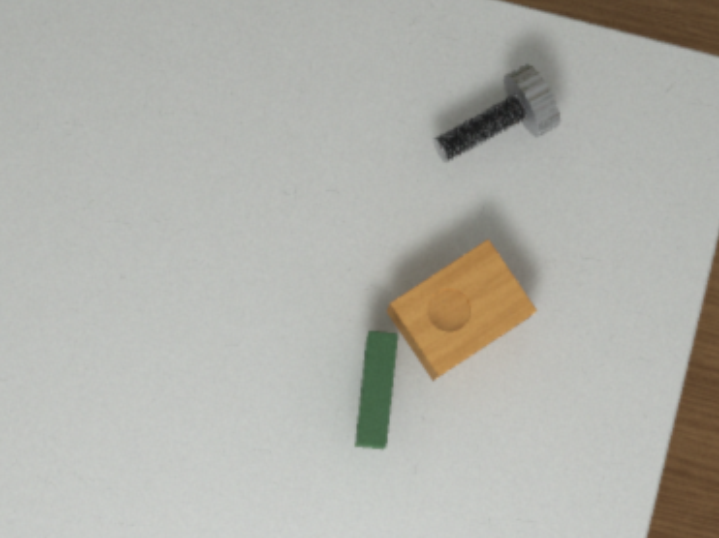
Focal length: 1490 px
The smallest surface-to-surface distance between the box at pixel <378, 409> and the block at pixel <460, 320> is 0.3 in.
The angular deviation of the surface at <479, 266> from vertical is 90 degrees.
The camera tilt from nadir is 9 degrees.
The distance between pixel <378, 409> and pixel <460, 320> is 3.2 in.
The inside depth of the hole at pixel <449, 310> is 0.2 in.
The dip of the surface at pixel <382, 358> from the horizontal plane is 0 degrees.
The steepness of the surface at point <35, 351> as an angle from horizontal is 0 degrees.
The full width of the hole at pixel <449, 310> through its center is 1.1 in.
